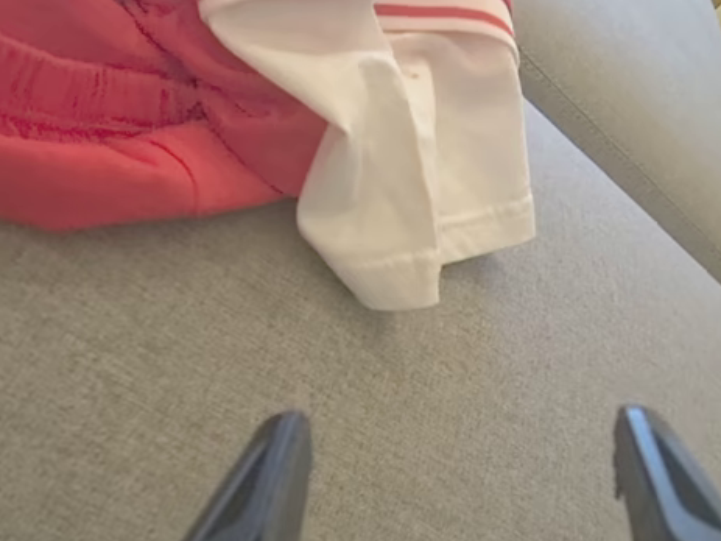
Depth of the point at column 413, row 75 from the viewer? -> 26.0 cm.
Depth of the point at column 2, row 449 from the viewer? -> 16.3 cm.
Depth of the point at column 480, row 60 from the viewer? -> 27.0 cm.
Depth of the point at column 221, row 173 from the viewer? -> 21.7 cm.
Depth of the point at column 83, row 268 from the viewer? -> 19.5 cm.
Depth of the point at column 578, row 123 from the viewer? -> 64.3 cm.
